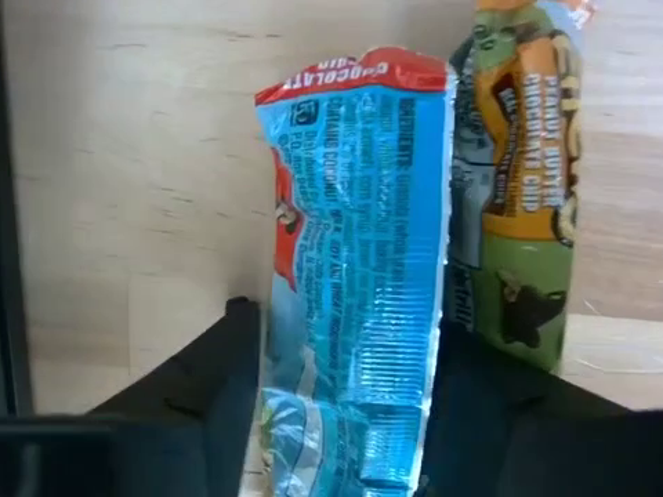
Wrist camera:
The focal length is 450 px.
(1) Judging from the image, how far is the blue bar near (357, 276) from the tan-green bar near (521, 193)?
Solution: ~0.030 metres.
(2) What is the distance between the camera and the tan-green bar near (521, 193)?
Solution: ~0.075 metres.
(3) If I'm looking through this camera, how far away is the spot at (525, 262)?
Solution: ~0.077 metres.
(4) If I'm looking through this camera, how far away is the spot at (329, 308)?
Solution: ~0.077 metres.
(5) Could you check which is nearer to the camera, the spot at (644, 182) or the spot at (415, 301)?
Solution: The spot at (415, 301).
